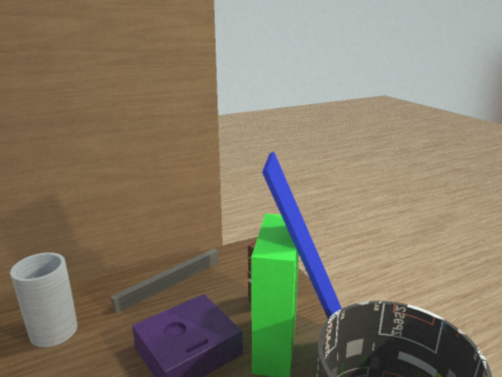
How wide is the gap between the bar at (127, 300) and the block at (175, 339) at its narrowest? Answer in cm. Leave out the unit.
7

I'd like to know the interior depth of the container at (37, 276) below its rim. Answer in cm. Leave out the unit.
8

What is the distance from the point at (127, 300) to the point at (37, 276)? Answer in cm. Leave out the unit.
11

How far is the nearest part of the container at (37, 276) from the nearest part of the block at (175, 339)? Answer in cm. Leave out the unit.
8

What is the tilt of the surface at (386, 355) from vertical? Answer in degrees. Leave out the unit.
1

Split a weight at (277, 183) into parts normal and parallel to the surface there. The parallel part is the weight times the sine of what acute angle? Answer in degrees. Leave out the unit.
67

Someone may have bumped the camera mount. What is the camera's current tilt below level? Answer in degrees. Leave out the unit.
24

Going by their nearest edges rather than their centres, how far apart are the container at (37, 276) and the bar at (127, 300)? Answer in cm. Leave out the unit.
4

